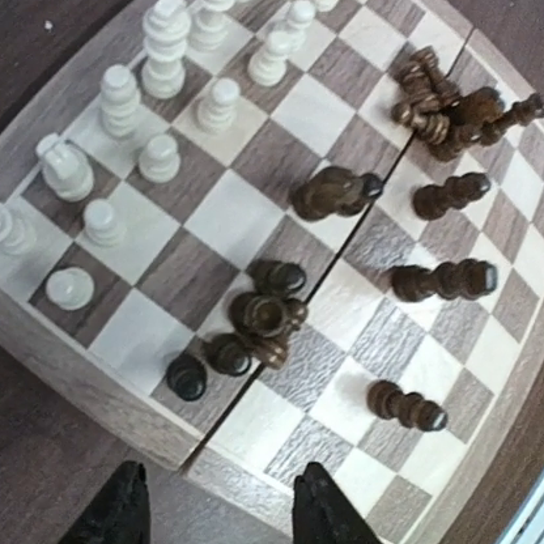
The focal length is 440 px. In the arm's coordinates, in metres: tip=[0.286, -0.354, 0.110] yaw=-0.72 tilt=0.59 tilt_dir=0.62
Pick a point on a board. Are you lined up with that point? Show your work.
Board: at (166, 287)
Spot straight below the gripper: (193, 415)
Offset right in the picture: about -0.012 m
Offset up in the picture: about 0.051 m
Picture right, in the arm's axes = (cos(yaw), sin(yaw)) = (cos(-0.72), sin(-0.72)) = (0.752, -0.659)
Picture up, in the arm's axes = (-sin(yaw), cos(yaw)) = (0.659, 0.752)
Move = offset right * picture right + offset up * picture up = -0.012 * (0.752, -0.659) + 0.051 * (0.659, 0.752) = (0.025, 0.046) m
Goal = tip + move = (0.286, -0.354) + (0.025, 0.046) = (0.311, -0.308) m
Distance to move = sqrt(0.025^2 + 0.046^2) = 0.052 m
Lined up (within 0.02 m)? 0.052 >= 0.02, so no
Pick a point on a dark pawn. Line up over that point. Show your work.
Dark pawn: at (433, 202)
Spot straight below the gripper: (193, 415)
Offset right in the picture: about 0.103 m
Offset up in the picture: about 0.089 m
Picture right, in the arm's axes = (cos(yaw), sin(yaw)) = (cos(-0.72), sin(-0.72)) = (0.752, -0.659)
Picture up, in the arm's axes = (-sin(yaw), cos(yaw)) = (0.659, 0.752)
Move = offset right * picture right + offset up * picture up = 0.103 * (0.752, -0.659) + 0.089 * (0.659, 0.752) = (0.136, -0.001) m
Goal = tip + move = (0.286, -0.354) + (0.136, -0.001) = (0.422, -0.355) m
Distance to move = sqrt(0.136^2 + (-0.001)^2) = 0.136 m
Lined up before the move (within 0.02 m)? 0.136 >= 0.02, so no
